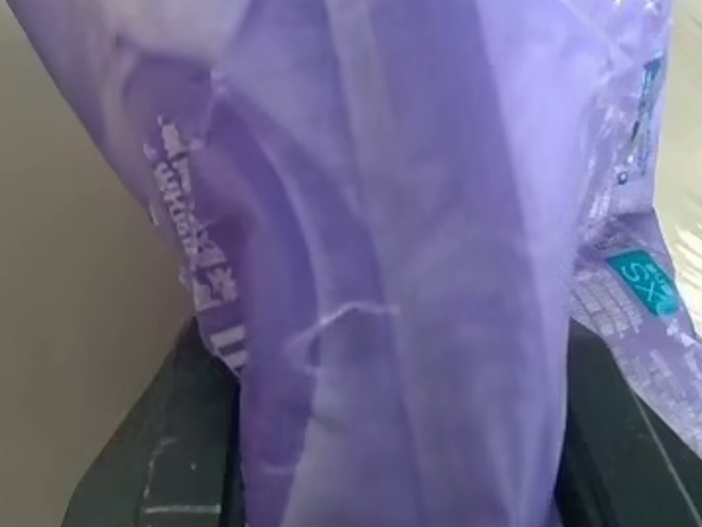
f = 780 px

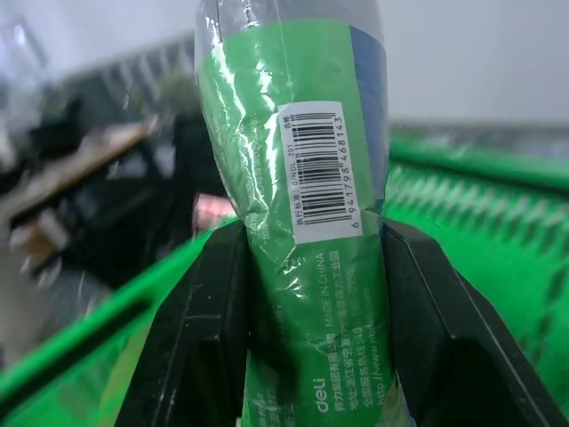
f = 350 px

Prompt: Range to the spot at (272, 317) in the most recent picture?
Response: 77 millimeters

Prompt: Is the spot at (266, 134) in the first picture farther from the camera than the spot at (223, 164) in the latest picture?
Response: no

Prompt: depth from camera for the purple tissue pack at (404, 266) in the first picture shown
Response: 57 millimeters

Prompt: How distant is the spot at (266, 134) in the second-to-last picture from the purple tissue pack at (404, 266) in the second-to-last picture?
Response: 15 millimeters

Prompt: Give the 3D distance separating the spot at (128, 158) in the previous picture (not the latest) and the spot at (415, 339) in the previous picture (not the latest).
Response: 32 millimeters

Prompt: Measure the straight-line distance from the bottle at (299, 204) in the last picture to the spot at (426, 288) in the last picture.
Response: 29 millimeters

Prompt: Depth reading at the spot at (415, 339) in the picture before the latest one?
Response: 57 millimeters

